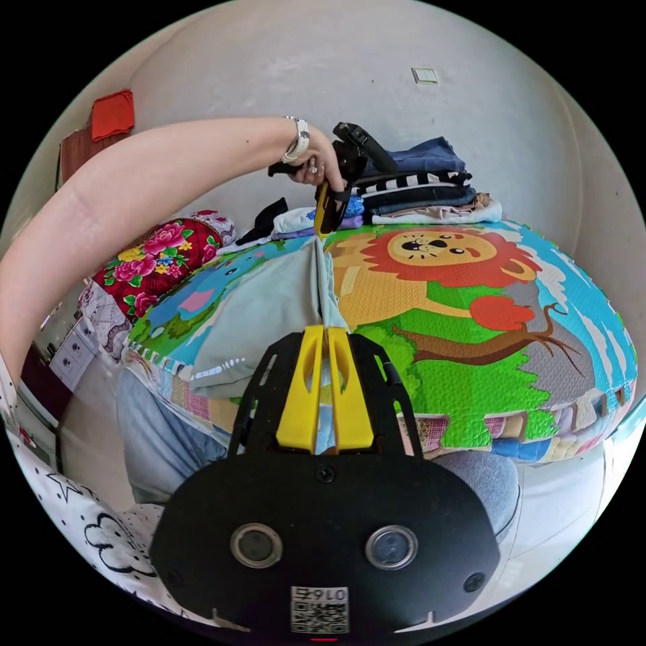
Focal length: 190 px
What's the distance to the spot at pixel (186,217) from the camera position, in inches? Maybe 42.7 inches.
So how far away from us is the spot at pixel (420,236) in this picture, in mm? Somewhere near 526 millimeters.
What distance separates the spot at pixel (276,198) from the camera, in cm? 113.7 centimeters from the camera.
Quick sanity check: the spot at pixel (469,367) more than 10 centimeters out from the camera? Yes
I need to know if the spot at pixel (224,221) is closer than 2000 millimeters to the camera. Yes
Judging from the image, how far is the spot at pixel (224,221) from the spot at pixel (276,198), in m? Somewhere around 0.450 meters.
